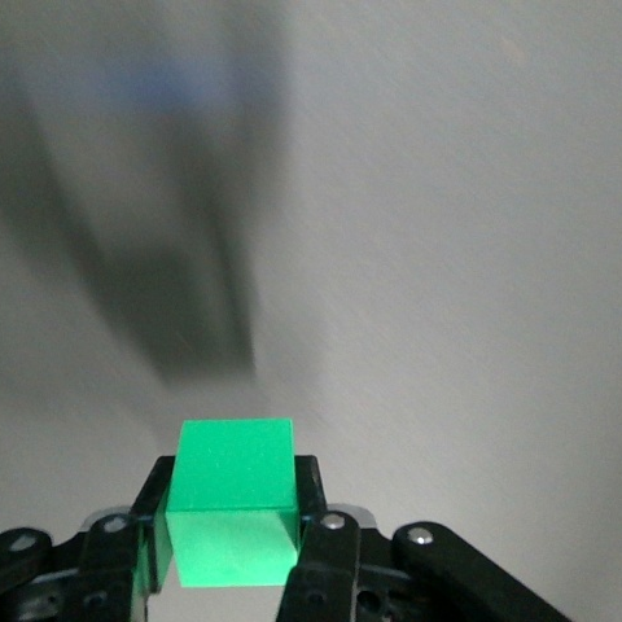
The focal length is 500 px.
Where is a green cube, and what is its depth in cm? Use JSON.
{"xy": [232, 502], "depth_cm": 12.9}
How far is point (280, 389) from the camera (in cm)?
19.2
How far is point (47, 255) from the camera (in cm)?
15.5
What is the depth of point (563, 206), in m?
0.16
